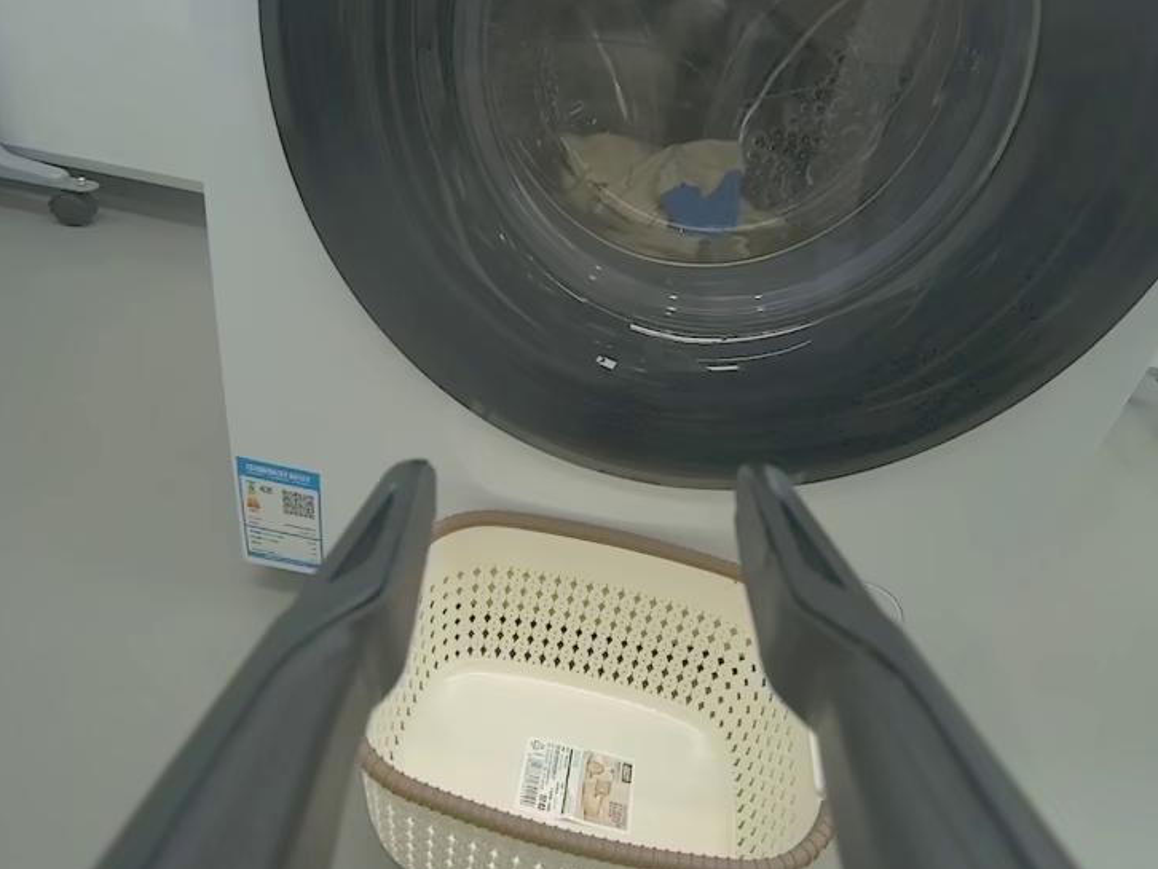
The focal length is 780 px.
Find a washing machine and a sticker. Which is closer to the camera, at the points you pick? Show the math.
Washing machine: at (538, 11), depth ~ 43.3 cm
Sticker: at (283, 490), depth ~ 60.0 cm
Depths: 43.3 < 60.0
Answer: washing machine
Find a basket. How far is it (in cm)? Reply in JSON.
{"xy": [594, 793], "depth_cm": 54.6}
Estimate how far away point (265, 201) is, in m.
0.47
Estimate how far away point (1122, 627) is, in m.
0.79
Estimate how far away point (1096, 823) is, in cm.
58.8
